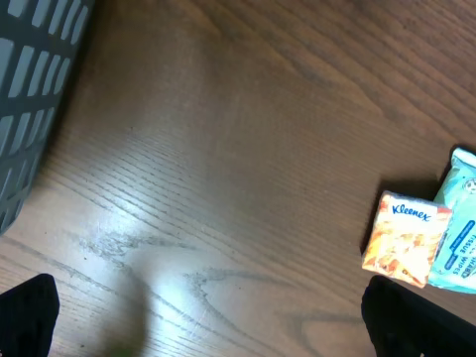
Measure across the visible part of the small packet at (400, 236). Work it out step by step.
True span ≈ 5.8 cm
Endpoints: (373, 227), (436, 248)
Span in pixels = sqrt((436 - 373)^2 + (248 - 227)^2) = 66 px
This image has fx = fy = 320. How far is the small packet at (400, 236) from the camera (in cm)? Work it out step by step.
Depth = focal length * true span / span in pixels = 320 * 5.8 / 66 = 28.1 cm
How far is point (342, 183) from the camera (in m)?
0.30
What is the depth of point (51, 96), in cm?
22.1
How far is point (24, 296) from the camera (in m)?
0.08
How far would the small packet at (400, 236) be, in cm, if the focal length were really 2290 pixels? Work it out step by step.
Depth = focal length * true span / span in pixels = 2290 * 5.8 / 66 = 201.2 cm
